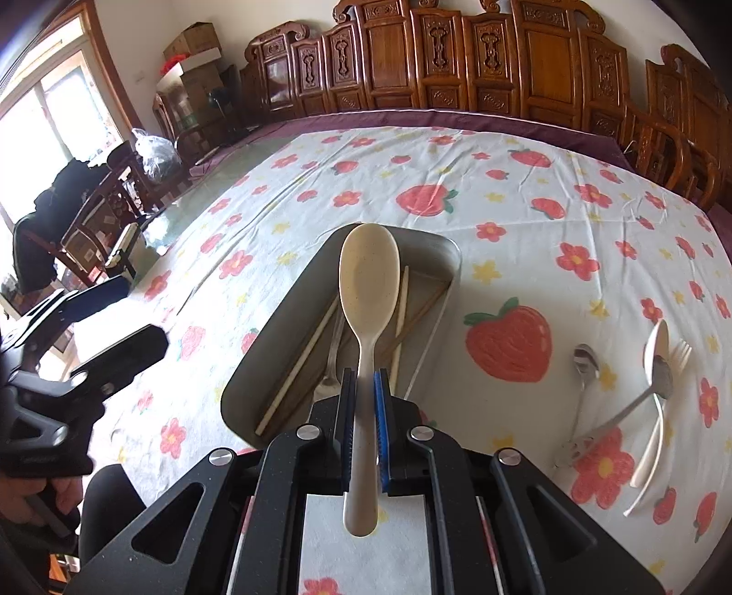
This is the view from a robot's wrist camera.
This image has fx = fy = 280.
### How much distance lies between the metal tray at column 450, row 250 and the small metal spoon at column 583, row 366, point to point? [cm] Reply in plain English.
Around 15.4 cm, point to point.

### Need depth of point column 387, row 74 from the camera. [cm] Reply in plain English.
Point column 387, row 74 sits about 94.5 cm away.

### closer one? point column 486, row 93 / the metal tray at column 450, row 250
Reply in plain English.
Closer: the metal tray at column 450, row 250

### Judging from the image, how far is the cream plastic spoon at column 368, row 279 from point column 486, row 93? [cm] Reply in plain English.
119.0 cm

